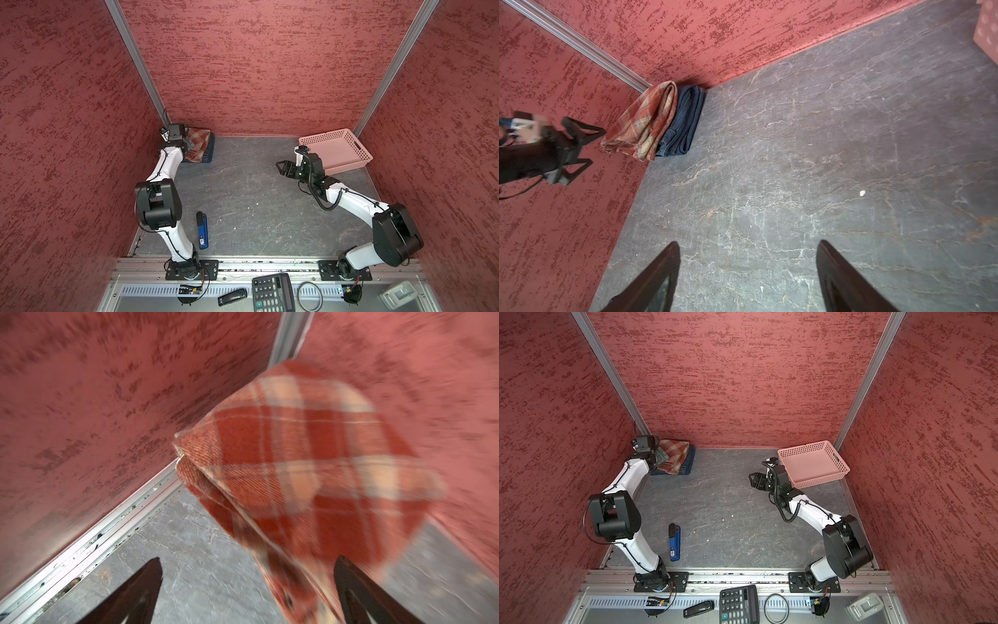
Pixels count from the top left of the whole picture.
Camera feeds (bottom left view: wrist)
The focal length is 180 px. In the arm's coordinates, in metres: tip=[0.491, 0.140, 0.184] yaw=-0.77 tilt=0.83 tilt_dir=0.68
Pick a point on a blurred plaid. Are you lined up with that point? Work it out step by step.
Blurred plaid: at (310, 473)
Going straight down, the gripper lands at: (230, 548)
Offset right in the picture ≈ 0.068 m
Offset up in the picture ≈ 0.066 m
Picture right, in the arm's axes = (cos(yaw), sin(yaw)) = (cos(-0.77), sin(-0.77)) = (0.718, -0.696)
Picture up, in the arm's axes = (-sin(yaw), cos(yaw)) = (0.696, 0.718)
Move = offset right × picture right + offset up × picture up = 0.068 × (0.718, -0.696) + 0.066 × (0.696, 0.718) = (0.095, 0.000) m
Target = tip + move = (0.491, 0.140) + (0.095, 0.000) = (0.586, 0.140) m
Distance to move = √(0.095² + 0.000²) = 0.095 m
Lined up (within 0.02 m)? 0.095 ≥ 0.02, so no
